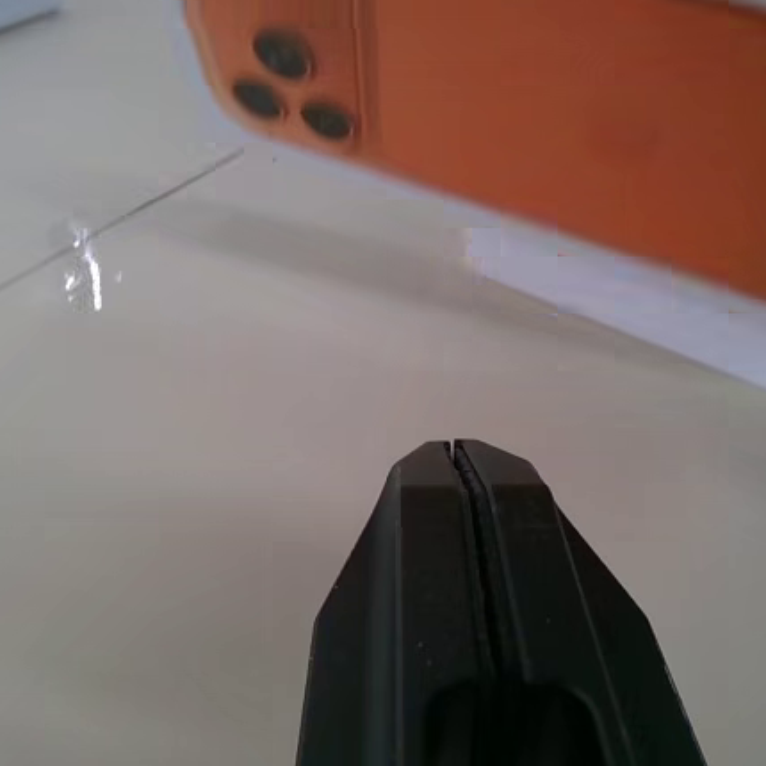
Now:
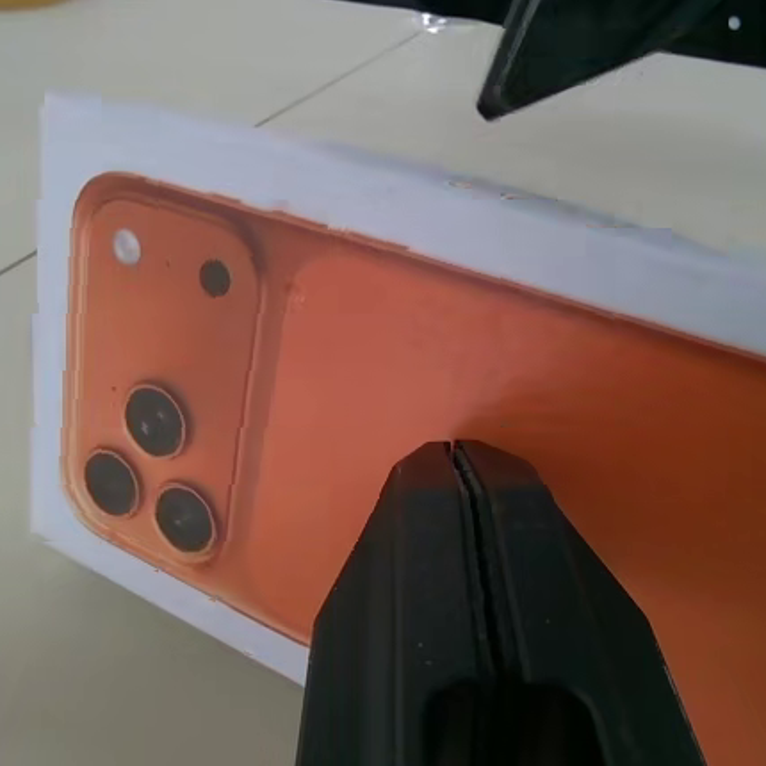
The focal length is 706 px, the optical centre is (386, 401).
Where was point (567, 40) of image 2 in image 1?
out of view
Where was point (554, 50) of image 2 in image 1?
out of view
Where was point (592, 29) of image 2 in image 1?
out of view
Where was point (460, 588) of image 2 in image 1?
on the gripper
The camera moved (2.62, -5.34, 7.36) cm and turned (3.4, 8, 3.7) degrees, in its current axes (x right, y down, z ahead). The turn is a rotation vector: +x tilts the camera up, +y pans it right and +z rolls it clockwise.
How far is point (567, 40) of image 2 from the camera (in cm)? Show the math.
Same point in image 1: out of view, so can't triangulate
Estimated depth ~ 14.1 cm
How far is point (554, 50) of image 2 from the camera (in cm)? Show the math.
Same point in image 1: out of view, so can't triangulate
Estimated depth ~ 14.2 cm
